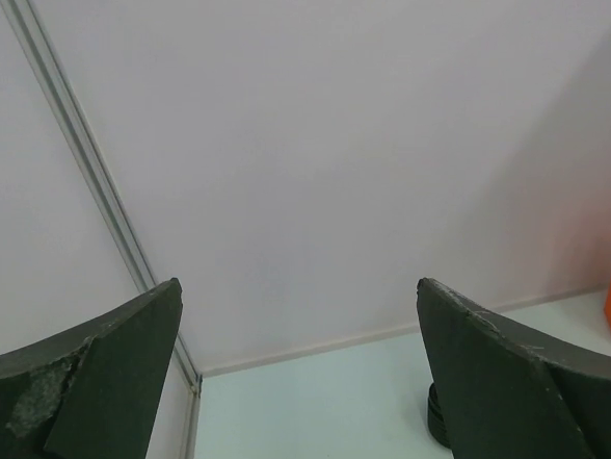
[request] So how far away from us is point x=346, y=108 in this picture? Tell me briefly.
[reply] Close to 0.70 metres.
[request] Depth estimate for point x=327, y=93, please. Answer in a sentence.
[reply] It's about 0.69 metres away.
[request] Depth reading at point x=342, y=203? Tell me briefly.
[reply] Approximately 0.79 metres.
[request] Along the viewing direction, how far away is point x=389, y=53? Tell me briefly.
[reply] Depth: 0.67 metres.
